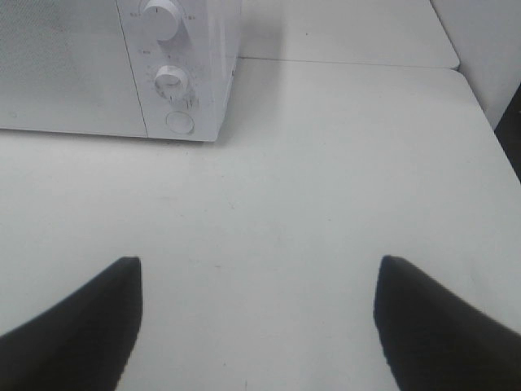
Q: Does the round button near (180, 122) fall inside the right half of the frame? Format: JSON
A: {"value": "no"}
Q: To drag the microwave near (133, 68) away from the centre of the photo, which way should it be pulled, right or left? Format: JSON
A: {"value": "left"}
